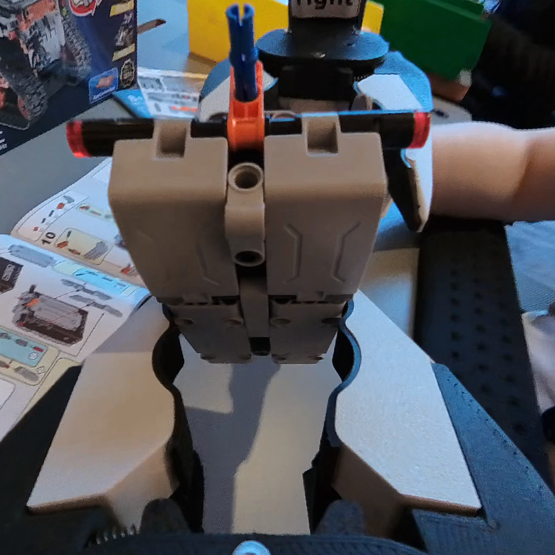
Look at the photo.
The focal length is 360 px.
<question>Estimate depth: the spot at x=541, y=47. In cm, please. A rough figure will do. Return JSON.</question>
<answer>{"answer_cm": 96}</answer>
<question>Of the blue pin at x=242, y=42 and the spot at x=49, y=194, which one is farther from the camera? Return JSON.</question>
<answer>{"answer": "spot at x=49, y=194"}</answer>
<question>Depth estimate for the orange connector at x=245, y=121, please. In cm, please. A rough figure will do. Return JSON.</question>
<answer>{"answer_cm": 8}</answer>
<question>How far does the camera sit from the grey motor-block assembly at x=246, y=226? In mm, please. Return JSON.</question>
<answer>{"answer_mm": 71}</answer>
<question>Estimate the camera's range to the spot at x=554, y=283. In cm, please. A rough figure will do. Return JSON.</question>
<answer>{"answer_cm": 171}</answer>
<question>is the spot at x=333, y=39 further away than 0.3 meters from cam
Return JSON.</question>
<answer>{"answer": false}</answer>
